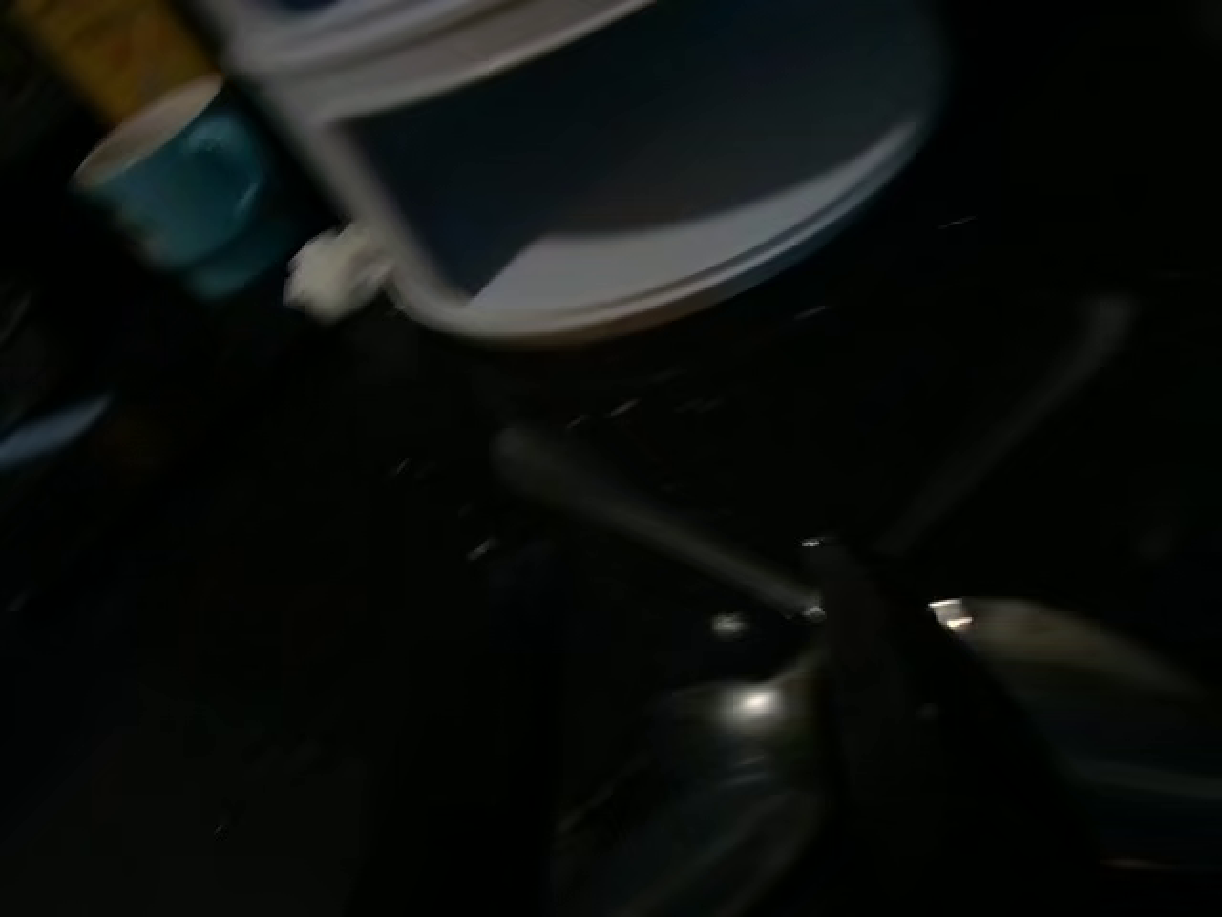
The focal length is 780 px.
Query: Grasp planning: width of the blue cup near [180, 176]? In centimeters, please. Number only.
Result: 7.5
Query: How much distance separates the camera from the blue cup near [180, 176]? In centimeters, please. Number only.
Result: 33.8
